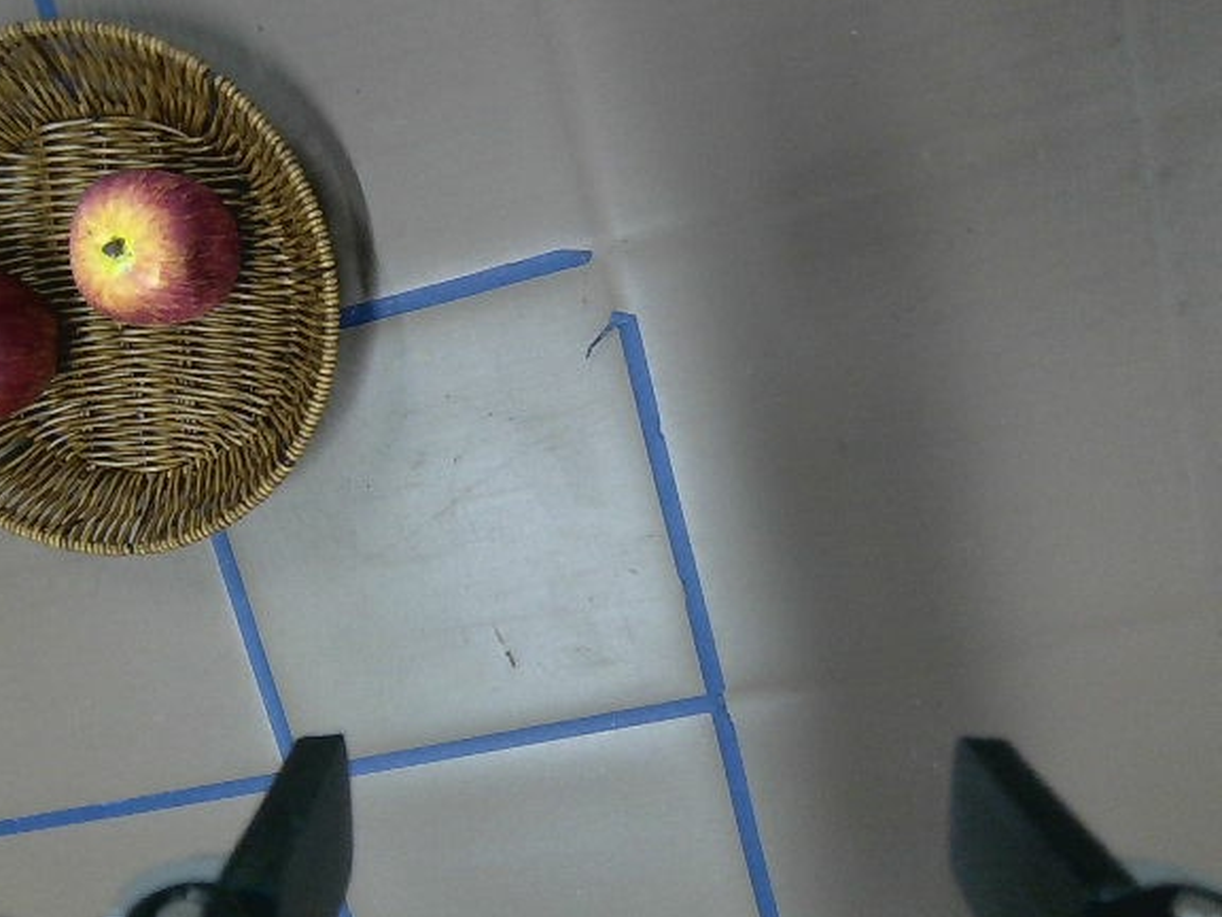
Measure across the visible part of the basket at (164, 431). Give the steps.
Actual size ≈ 24.5 cm
Edges: (101, 24), (101, 552)
Apparent size = 552 − 24 = 528 px
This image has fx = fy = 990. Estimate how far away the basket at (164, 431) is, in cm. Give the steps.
Distance from the camera = focal length × actual size / apparent size = 990 × 24.5 / 528 = 45.9 cm
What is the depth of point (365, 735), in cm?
53.4
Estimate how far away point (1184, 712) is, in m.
0.479
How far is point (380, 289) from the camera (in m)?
0.479
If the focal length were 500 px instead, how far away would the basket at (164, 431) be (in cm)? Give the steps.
Distance from the camera = focal length × actual size / apparent size = 500 × 24.5 / 528 = 23.2 cm
